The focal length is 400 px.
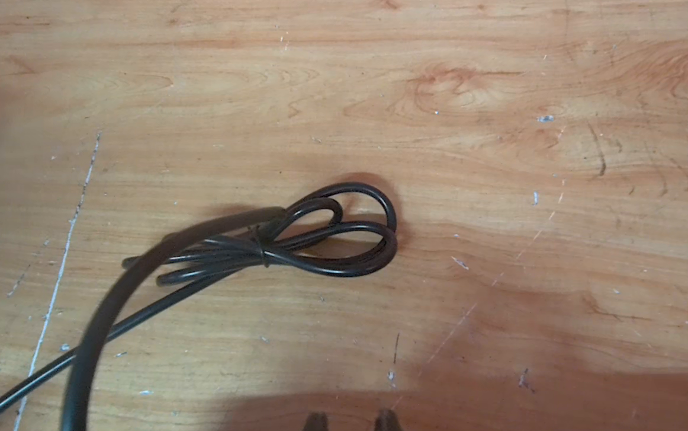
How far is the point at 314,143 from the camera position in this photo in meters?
0.219

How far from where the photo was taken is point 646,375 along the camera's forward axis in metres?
0.150

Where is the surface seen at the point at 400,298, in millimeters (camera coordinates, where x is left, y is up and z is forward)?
(-25, -34, 177)

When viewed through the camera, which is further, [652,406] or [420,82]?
[420,82]

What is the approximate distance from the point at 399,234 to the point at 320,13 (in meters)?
0.157

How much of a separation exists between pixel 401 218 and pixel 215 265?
0.087 metres

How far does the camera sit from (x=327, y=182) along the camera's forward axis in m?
0.207

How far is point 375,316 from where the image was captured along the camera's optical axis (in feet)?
0.575

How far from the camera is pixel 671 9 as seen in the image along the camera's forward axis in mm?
218

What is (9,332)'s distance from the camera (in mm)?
201

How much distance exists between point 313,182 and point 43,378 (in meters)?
0.150

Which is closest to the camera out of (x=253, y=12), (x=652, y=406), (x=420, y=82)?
(x=652, y=406)

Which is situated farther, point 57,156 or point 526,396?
point 57,156

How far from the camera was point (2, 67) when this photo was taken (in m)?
0.290

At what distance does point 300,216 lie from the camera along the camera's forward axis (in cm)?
19.7

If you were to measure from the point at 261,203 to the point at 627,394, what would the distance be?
0.175m

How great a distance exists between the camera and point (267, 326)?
18.2cm

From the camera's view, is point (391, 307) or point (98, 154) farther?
point (98, 154)

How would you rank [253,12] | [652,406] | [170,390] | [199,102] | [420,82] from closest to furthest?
[652,406] < [170,390] < [420,82] < [199,102] < [253,12]

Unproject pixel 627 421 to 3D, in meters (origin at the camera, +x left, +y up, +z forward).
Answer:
(-0.105, -0.070, 0.146)

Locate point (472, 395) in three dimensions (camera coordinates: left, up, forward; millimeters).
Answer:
(-51, -66, 157)

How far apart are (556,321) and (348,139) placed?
0.421 ft

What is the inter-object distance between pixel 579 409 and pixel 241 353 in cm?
13.8
